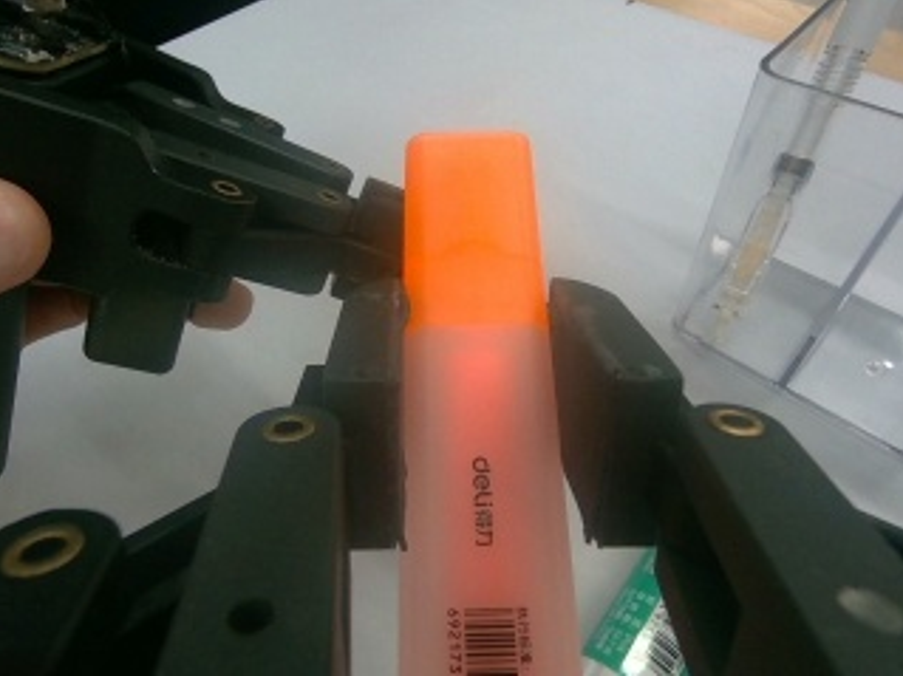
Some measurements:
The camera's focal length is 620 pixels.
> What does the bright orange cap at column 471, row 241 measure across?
about 2.2 centimetres
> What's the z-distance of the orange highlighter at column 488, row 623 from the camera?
about 8.2 centimetres
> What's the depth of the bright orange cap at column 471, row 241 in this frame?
about 10.2 centimetres
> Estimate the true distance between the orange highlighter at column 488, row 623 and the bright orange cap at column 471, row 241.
about 5.8 centimetres
